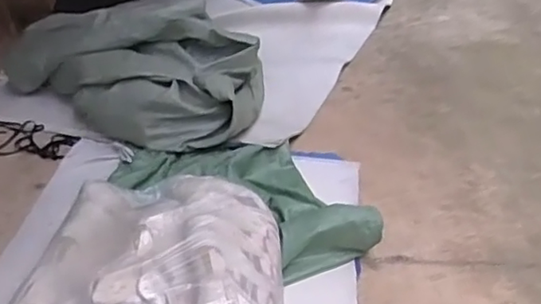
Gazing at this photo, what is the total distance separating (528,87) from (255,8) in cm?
94.2

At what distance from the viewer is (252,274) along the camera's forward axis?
41.42 inches

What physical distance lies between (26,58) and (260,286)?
1.255m

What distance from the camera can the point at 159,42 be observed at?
1723 millimetres

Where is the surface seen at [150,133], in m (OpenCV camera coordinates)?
(-0.315, -0.049, 1.605)

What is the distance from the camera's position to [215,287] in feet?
3.351

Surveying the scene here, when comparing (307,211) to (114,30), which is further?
(114,30)

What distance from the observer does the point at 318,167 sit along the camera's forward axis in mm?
1577

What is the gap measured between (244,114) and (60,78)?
2.048ft

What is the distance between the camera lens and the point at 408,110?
1.662 meters

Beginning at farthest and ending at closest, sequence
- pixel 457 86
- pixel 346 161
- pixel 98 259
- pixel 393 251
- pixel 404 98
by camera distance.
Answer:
1. pixel 457 86
2. pixel 404 98
3. pixel 346 161
4. pixel 393 251
5. pixel 98 259

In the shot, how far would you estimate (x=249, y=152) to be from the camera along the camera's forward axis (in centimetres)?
146.1

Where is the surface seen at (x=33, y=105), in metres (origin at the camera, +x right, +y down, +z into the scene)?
(-0.715, -0.141, 1.846)

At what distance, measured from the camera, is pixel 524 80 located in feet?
5.917

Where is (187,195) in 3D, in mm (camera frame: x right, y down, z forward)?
(-161, 84, 1179)

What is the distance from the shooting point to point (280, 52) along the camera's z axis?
203.1cm

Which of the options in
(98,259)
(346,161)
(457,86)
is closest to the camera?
(98,259)

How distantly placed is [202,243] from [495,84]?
1.234 metres

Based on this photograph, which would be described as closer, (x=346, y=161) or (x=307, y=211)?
(x=307, y=211)

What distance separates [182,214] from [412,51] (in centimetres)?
132.1

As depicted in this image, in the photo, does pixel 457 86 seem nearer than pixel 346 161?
No

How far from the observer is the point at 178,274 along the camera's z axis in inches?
40.53

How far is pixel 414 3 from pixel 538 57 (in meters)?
0.596
